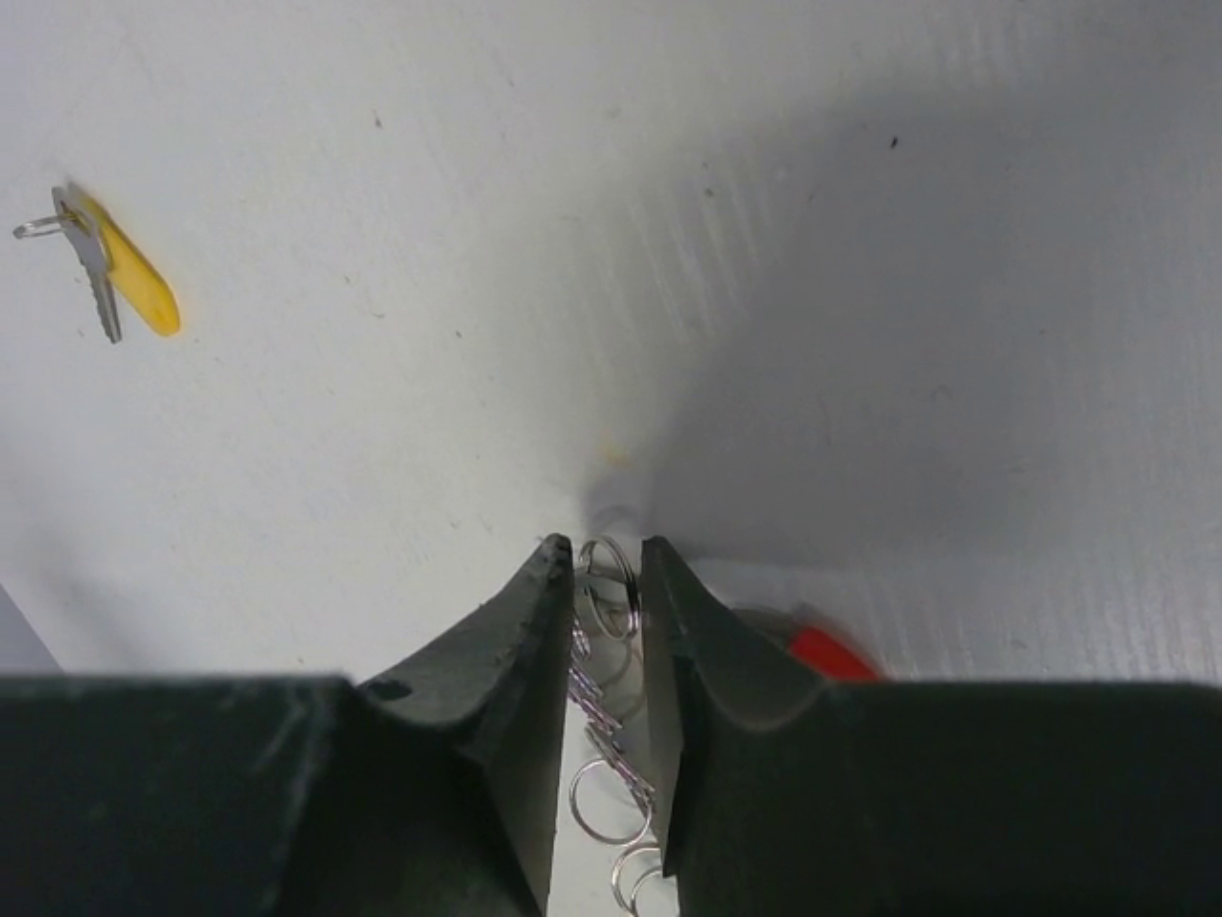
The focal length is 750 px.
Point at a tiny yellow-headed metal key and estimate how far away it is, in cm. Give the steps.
Location: (111, 262)
Endpoints: (54, 216), (162, 335)
Apparent size = sqrt((162 - 54)^2 + (335 - 216)^2) = 161 px
Actual size: about 4.7 cm
Distance from the camera = focal length * actual size / apparent size = 750 * 4.7 / 161 = 21.9 cm
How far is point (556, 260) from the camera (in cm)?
13.1
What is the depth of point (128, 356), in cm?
25.2
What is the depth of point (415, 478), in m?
0.187
